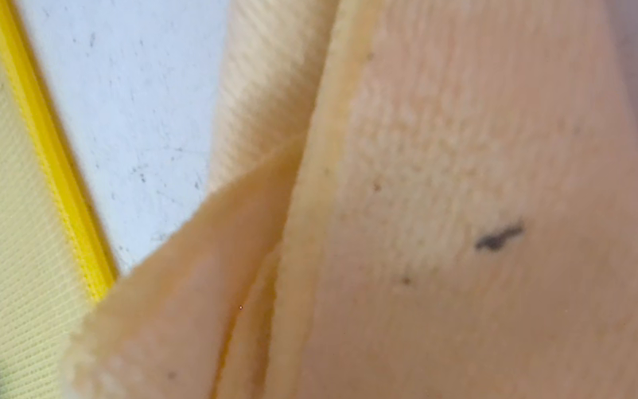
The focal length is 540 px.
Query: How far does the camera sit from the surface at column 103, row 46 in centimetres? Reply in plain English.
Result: The camera sees the surface at column 103, row 46 at a depth of 15.4cm.
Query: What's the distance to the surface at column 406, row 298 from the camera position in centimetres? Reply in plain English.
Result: The surface at column 406, row 298 has a depth from the camera of 8.5cm.
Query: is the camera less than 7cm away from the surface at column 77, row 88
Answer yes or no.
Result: no
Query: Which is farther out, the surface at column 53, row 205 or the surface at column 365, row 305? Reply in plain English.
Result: Comparing the surface at column 365, row 305 and the surface at column 53, row 205, the more distant object is the surface at column 53, row 205.
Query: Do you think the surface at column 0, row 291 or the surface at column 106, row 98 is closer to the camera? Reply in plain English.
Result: Of the surface at column 0, row 291 and the surface at column 106, row 98, nearest the camera position is the surface at column 106, row 98.
